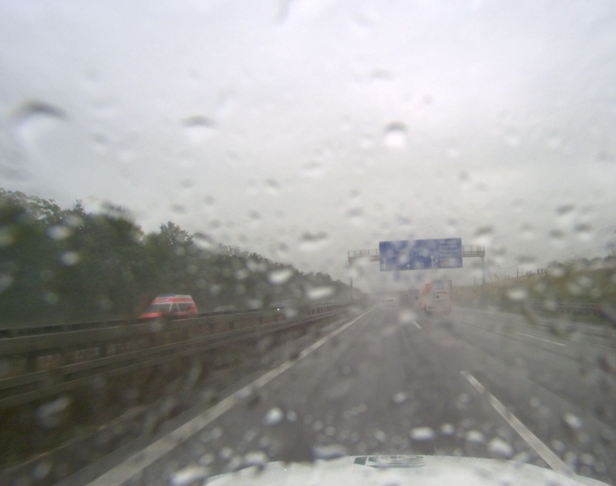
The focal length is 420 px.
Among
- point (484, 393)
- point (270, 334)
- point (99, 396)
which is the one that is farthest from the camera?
point (270, 334)

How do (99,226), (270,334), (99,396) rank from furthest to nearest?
1. (99,226)
2. (270,334)
3. (99,396)

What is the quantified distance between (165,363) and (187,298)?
24.4 metres

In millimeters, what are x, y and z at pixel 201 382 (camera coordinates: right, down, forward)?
(-1934, 2645, 8276)

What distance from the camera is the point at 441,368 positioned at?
61.7m

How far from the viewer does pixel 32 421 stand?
209 inches

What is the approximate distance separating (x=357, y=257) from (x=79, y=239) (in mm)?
35726

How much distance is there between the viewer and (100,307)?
4554 centimetres

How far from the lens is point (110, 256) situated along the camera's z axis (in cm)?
5141

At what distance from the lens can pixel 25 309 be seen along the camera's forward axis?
37.6m

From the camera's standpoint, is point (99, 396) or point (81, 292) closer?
point (99, 396)

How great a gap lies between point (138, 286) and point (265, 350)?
44674 millimetres

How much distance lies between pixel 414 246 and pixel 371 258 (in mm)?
6982

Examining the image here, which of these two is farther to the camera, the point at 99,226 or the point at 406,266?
the point at 406,266

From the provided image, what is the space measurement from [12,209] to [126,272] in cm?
1410

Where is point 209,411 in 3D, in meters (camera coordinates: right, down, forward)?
(-1.28, 2.29, 5.88)

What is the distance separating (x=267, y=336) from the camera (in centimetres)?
1506

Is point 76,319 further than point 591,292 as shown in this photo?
Yes

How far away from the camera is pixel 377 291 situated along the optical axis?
6557cm

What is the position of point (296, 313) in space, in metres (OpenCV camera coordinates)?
(-0.38, 3.46, 20.80)

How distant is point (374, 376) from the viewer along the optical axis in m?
63.0

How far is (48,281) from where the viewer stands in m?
39.5

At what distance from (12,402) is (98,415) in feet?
3.81
